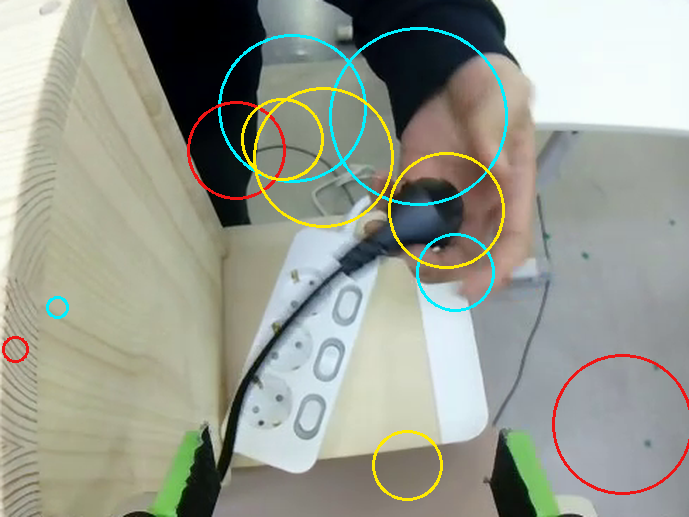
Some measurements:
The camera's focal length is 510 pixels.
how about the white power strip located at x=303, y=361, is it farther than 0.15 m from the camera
Yes
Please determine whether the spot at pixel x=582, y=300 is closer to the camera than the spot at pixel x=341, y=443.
No
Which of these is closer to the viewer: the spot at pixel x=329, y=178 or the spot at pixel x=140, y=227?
The spot at pixel x=140, y=227
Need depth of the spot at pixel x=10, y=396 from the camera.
0.098 m
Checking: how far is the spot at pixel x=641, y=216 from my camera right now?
1.544 m
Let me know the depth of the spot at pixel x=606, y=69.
0.611 m
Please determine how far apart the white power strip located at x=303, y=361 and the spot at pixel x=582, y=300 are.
1.305 m
